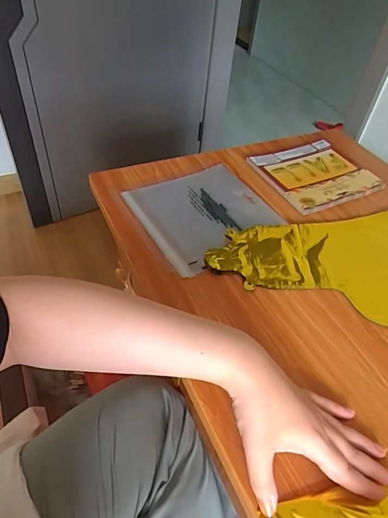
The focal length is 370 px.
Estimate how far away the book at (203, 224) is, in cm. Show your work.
Edges: (121, 194), (284, 223)
Real size ≈ 25.9 cm
Size in pixels = √((284 − 121)² + (223 − 194)²) = 166 px
Distance from the camera = focal length × real size ÷ size in pixels = 370 × 25.9 ÷ 166 = 57.7 cm
